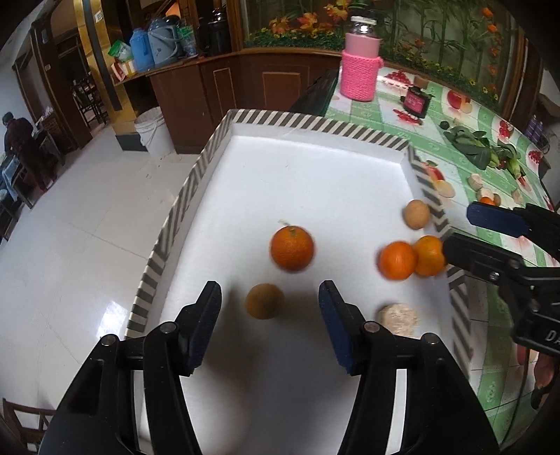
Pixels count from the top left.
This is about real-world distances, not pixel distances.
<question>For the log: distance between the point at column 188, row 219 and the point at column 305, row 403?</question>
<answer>About 16.0 centimetres.</answer>
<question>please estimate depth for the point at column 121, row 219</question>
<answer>About 119.7 centimetres.</answer>
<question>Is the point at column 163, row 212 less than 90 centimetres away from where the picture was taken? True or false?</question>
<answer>False.</answer>
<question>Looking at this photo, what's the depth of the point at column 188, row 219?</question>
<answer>About 16.6 centimetres.</answer>
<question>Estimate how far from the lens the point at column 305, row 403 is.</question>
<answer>About 10.3 centimetres.</answer>
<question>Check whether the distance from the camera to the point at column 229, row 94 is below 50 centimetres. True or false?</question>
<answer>False.</answer>
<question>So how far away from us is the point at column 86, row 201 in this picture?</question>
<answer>About 137.0 centimetres.</answer>
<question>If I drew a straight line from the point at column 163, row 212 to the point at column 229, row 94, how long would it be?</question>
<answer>About 85.3 centimetres.</answer>
